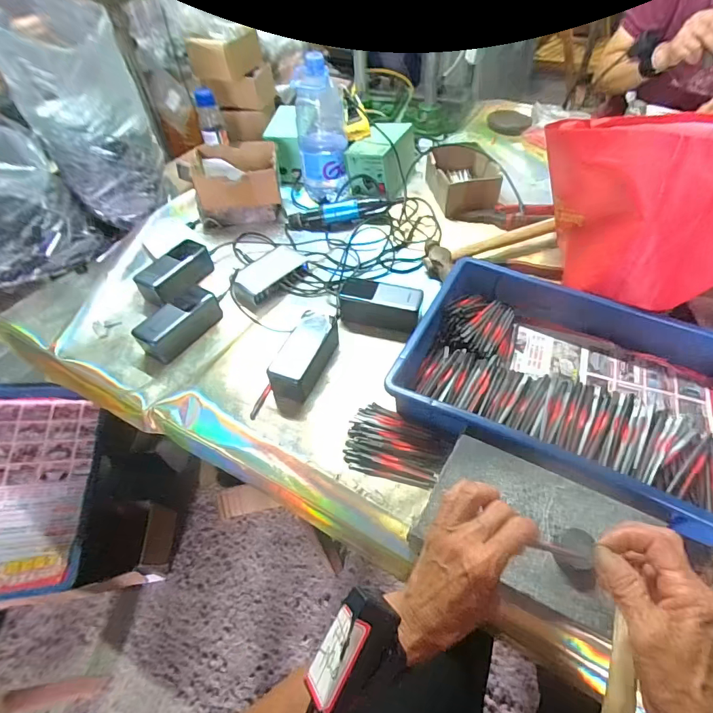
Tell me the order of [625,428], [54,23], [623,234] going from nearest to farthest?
[625,428] < [623,234] < [54,23]

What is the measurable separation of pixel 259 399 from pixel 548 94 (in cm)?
216.7

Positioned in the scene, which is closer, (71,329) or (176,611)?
(71,329)

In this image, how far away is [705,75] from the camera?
0.956 m

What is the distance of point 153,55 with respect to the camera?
1.266 meters

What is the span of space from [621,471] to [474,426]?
17.3cm

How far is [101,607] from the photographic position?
2.929ft

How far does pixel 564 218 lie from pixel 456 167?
0.315 meters

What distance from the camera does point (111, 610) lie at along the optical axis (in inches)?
35.00

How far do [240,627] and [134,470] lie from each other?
16.48 inches

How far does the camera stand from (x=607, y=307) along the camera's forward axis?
0.581m

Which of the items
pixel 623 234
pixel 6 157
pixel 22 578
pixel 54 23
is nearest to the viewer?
pixel 623 234

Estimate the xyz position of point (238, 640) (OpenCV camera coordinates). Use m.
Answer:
(-0.246, 0.602, 0.837)

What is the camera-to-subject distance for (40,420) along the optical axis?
92.9 centimetres

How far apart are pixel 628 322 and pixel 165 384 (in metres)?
0.694

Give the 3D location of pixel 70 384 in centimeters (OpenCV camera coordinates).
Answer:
(-44.2, 4.6, 66.3)

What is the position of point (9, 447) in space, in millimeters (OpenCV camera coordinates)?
(-727, 198, 895)

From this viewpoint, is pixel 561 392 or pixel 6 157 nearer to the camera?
pixel 561 392

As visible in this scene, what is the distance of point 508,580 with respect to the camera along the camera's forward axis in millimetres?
366

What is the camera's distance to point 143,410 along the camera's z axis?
59.2 centimetres

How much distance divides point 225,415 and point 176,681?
63.1 centimetres

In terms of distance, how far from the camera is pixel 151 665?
0.814 meters

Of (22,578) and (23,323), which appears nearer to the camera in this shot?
(23,323)
